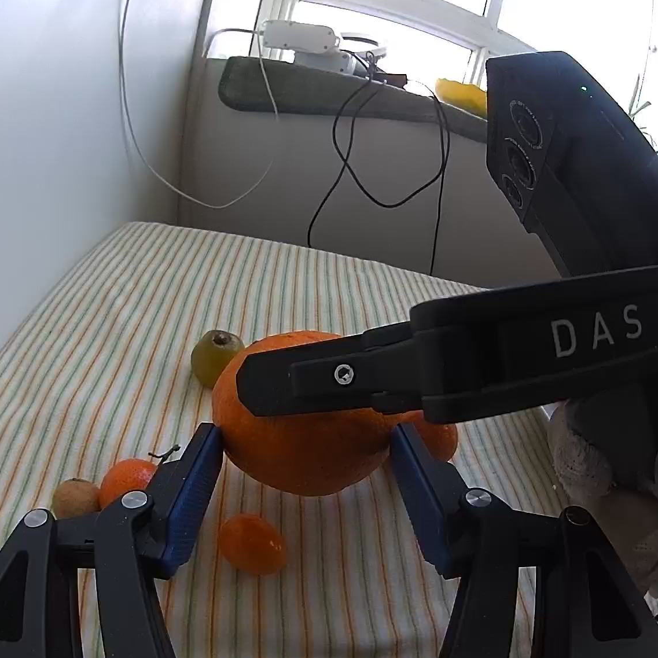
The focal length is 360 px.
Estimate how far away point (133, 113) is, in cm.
28.5
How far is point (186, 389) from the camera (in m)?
0.20
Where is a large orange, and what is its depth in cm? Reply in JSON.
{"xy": [315, 452], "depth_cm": 10.8}
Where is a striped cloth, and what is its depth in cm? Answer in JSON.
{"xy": [93, 385], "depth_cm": 17.9}
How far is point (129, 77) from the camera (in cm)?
24.7
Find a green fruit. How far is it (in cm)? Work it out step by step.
Pixel: (215, 348)
Endpoints: (196, 376), (230, 332)
Span in the image = √((230 - 196)² + (376 - 332)²) = 56 px
True span ≈ 3.2 cm
Depth = focal length · true span / span in the image = 360 · 3.2 / 56 = 20.6 cm
